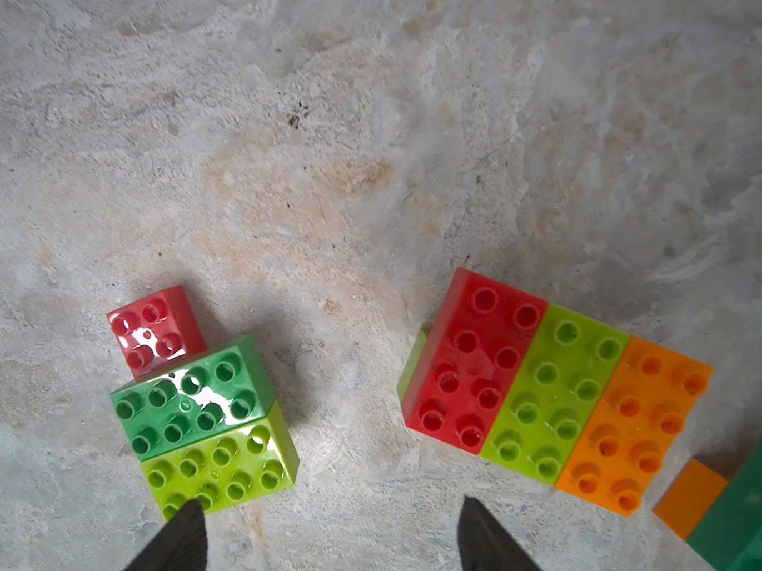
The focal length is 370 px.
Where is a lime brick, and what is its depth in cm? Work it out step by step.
Location: (240, 464)
Edge pixels: (210, 437), (239, 503)
Size in the image = sqrt((239 - 210)^2 + (503 - 437)^2) = 72 px
Real size ≈ 3.0 cm
Distance = focal length * real size / size in the image = 370 * 3.0 / 72 = 15.4 cm
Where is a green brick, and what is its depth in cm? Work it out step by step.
Location: (574, 352)
Edge pixels: (518, 471), (591, 319)
Size in the image = sqrt((591 - 518)^2 + (471 - 319)^2) = 169 px
Real size ≈ 6.3 cm
Distance = focal length * real size / size in the image = 370 * 6.3 / 169 = 13.8 cm
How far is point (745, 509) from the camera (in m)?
0.15
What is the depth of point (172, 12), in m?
0.18
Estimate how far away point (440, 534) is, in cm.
20.2
